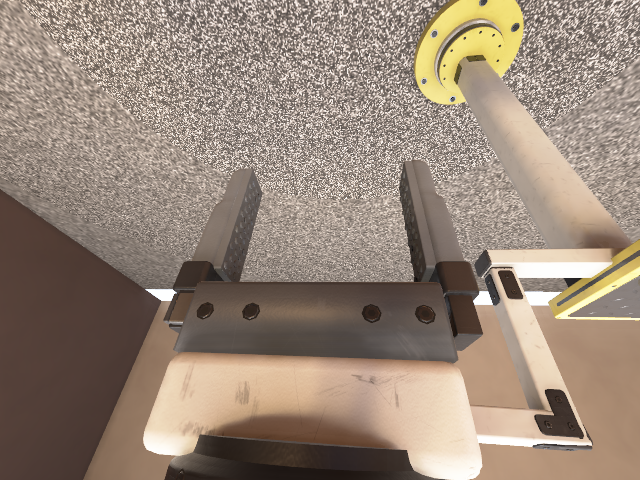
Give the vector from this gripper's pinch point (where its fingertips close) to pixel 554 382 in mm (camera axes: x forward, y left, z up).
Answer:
(164, -257, -188)

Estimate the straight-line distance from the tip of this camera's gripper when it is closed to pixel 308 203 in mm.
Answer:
1610

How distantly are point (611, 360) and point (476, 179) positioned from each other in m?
2.470

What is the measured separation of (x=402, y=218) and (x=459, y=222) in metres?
0.390

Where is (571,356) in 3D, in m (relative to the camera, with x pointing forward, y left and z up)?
(2.448, -2.355, -1.091)

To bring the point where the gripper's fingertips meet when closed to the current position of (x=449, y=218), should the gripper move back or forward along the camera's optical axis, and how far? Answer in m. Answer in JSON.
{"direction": "back", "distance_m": 0.033}

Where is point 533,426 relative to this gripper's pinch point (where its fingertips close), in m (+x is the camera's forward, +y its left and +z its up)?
(0.138, -0.212, -0.219)

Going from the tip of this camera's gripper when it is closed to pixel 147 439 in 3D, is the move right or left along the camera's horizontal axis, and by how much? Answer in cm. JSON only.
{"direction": "left", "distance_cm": 4.0}

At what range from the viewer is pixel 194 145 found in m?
1.411

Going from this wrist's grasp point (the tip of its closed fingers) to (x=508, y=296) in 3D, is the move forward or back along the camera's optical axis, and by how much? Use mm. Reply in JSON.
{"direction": "forward", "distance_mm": 224}

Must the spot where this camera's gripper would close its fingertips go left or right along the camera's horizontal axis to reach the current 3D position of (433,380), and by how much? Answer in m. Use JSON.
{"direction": "right", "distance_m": 0.020}

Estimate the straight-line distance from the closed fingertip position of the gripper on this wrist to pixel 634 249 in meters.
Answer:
0.447

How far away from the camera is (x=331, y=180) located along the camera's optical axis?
155.3cm

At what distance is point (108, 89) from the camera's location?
119.6 cm

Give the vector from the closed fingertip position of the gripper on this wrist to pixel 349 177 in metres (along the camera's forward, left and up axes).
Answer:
(1.400, -0.169, 0.335)

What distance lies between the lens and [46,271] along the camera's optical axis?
6.688ft

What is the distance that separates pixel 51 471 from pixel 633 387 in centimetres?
485.3

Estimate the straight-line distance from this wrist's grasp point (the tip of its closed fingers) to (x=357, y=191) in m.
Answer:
1.526

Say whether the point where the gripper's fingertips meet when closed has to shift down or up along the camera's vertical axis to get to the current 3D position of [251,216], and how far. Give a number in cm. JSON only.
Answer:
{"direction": "down", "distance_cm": 1.9}

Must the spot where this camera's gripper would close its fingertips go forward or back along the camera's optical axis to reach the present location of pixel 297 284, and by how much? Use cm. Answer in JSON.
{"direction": "back", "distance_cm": 5.4}
